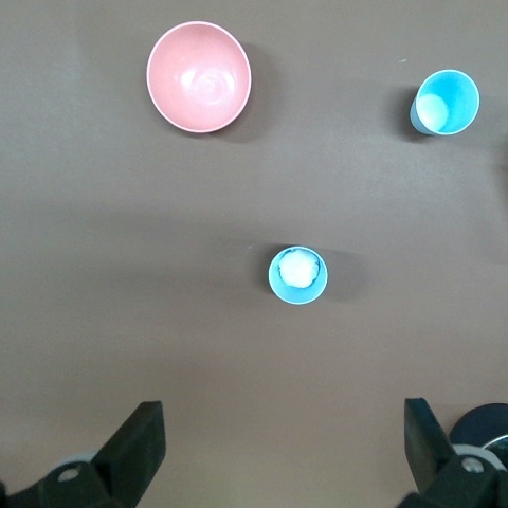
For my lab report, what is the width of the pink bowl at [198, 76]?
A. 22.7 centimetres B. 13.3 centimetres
B

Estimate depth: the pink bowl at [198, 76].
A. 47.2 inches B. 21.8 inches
B

